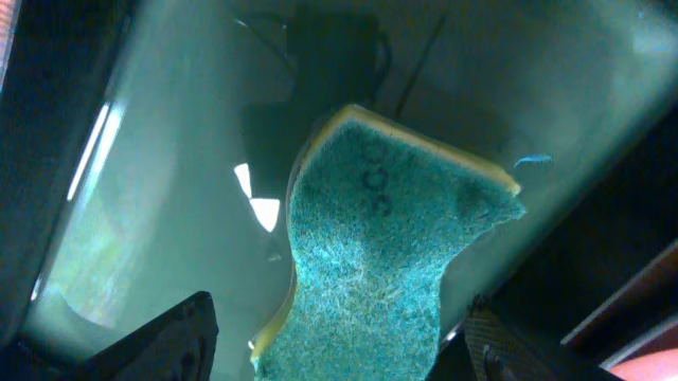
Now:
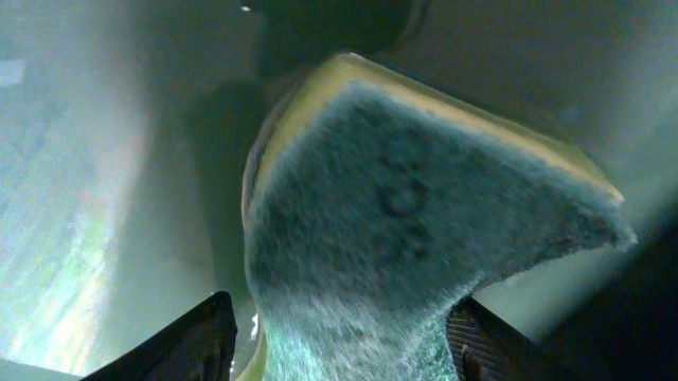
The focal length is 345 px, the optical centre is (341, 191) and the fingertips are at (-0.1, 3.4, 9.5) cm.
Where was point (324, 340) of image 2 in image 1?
[332, 275]
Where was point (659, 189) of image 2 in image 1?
[558, 192]
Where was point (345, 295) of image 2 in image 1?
[345, 240]
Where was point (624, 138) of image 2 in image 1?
[529, 161]
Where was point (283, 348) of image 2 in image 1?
[307, 283]
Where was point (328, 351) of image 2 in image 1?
[334, 284]
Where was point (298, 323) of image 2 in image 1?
[317, 262]
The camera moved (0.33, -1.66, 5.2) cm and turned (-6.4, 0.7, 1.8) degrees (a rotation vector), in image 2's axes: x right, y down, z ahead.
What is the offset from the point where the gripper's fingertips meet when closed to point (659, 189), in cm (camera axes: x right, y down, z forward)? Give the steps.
In image 1: (558, 192)
Lens distortion: small
Without the rotation = (558, 192) rotated by (6.4, -0.7, -1.8) degrees = (553, 147)
Parallax in x = 553 - 659 = -106 px
Pixels from centre = 553 - 341 = 212 px
Depth = (focal length * move right - pixels from centre * move ahead) / parallax = (345 * 0.33 - 212 * 5.2) / (-106) = (113.85 - 1102.4) / (-106) = -988.55 / (-106) = 9.3 cm
Right of the camera = (x - centre x) * depth / focal length = (659 - 341) * 9.3 / 345 = 8.6 cm
Down from the camera = (y - centre y) * depth / focal length = (189 - 191) * 9.3 / 345 = -0.1 cm
Offset = (right, down, depth) - fingertips = (8.6, -0.1, 9.3) - (-0.1, 3.4, 9.5) = (8.7, -3.5, -0.2) cm
Would closing now pinch that exact spot? no
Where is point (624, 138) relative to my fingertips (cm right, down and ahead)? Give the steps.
In image 1: (529, 161)
Lens distortion: small
Without the rotation = (529, 161) rotated by (6.4, -0.7, -1.8) degrees = (525, 116)
Parallax in x = 525 - 624 = -99 px
Pixels from centre = 525 - 341 = 184 px
Depth = (focal length * move right - pixels from centre * move ahead) / parallax = (345 * 0.33 - 184 * 5.2) / (-99) = (113.85 - 956.8) / (-99) = -842.95 / (-99) = 8.5 cm
Right of the camera = (x - centre x) * depth / focal length = (624 - 341) * 8.5 / 345 = 7.0 cm
Down from the camera = (y - centre y) * depth / focal length = (138 - 191) * 8.5 / 345 = -1.3 cm
Offset = (right, down, depth) - fingertips = (7.0, -1.3, 8.5) - (-0.1, 3.4, 9.5) = (7.1, -4.7, -1.0) cm
Would closing now pinch that exact spot? no
